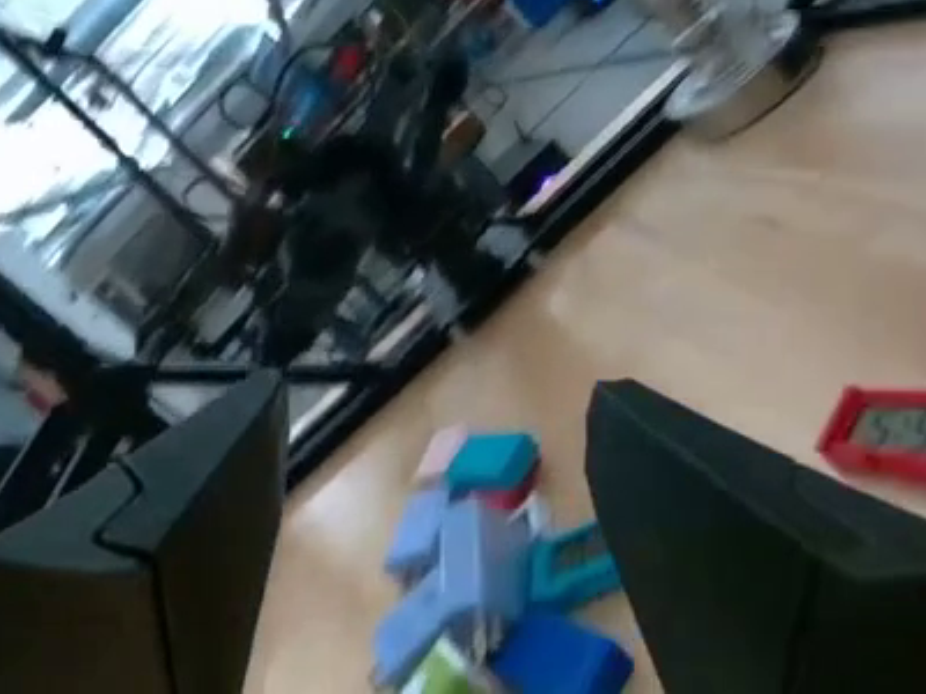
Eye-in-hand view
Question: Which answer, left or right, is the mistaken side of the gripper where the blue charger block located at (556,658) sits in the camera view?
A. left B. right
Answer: A.

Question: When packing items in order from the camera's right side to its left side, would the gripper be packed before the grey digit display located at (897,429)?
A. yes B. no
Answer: B.

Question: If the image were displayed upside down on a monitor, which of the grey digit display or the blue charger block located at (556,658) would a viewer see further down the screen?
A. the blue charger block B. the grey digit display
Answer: B.

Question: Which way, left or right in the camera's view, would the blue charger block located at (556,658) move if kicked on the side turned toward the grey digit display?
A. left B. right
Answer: A.

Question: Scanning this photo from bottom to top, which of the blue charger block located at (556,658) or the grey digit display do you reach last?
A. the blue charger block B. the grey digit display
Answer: B.

